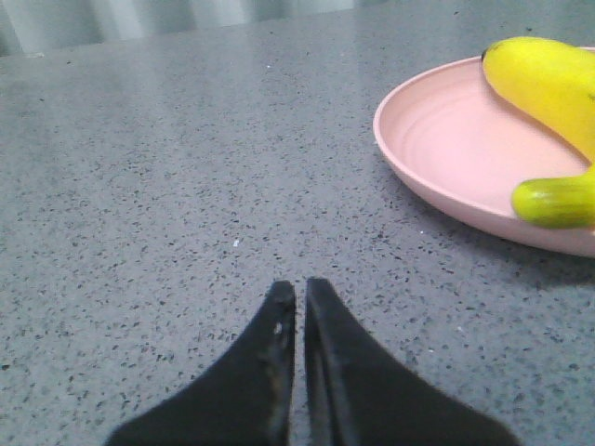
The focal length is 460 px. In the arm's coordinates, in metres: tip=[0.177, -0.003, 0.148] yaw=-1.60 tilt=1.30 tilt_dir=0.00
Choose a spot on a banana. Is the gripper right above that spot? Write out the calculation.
Banana: pixel (548, 84)
Where the gripper would land: (306, 426)
Error right in the image ≈ 0.130 m
Error up in the image ≈ 0.153 m
Image right, in the arm's axes = (cos(yaw), sin(yaw)) = (cos(-1.60), sin(-1.60)) = (-0.029, -1.000)
Image up, in the arm's axes = (-sin(yaw), cos(yaw)) = (1.000, -0.029)
Move = error right × image right + error up × image up = 0.130 × (-0.029, -1.000) + 0.153 × (1.000, -0.029) = (0.149, -0.134) m
Goal = tip + move = (0.177, -0.003) + (0.149, -0.134) = (0.326, -0.137) m
Length of the move = √(0.149² + (-0.134)²) = 0.200 m
Lined up (within 0.02 m)? 0.200 ≥ 0.02, so no
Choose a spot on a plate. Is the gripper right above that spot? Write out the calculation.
Plate: pixel (446, 150)
Where the gripper would land: (306, 426)
Error right in the image ≈ 0.083 m
Error up in the image ≈ 0.156 m
Image right, in the arm's axes = (cos(yaw), sin(yaw)) = (cos(-1.60), sin(-1.60)) = (-0.029, -1.000)
Image up, in the arm's axes = (-sin(yaw), cos(yaw)) = (1.000, -0.029)
Move = error right × image right + error up × image up = 0.083 × (-0.029, -1.000) + 0.156 × (1.000, -0.029) = (0.154, -0.088) m
Goal = tip + move = (0.177, -0.003) + (0.154, -0.088) = (0.331, -0.091) m
Length of the move = √(0.154² + (-0.088)²) = 0.177 m
Lined up (within 0.02 m)? 0.177 ≥ 0.02, so no
